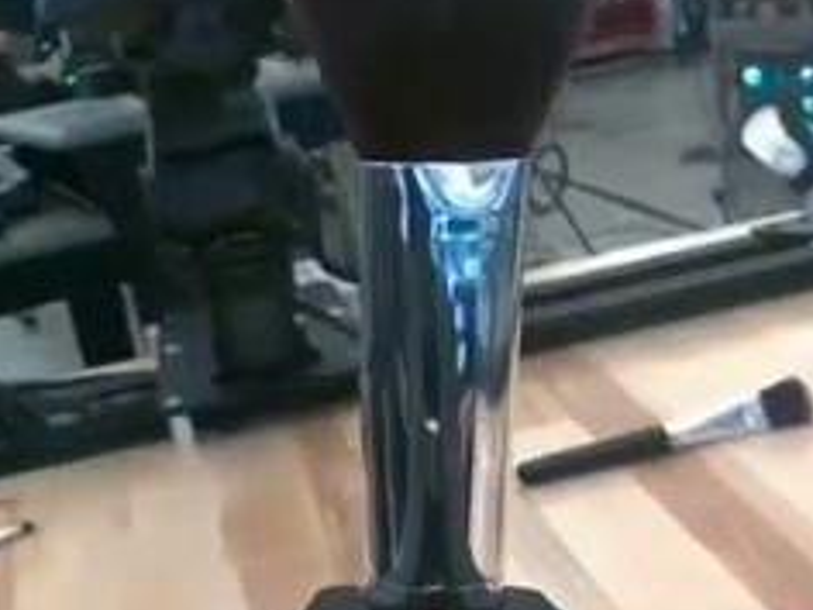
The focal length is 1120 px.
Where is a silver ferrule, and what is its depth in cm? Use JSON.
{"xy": [439, 239], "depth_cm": 8.9}
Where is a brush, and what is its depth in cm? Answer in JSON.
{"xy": [776, 411], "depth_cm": 48.7}
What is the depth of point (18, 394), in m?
0.623
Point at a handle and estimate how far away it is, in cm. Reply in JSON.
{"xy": [639, 446], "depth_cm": 48.4}
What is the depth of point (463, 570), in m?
0.096
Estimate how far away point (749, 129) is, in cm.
344.9
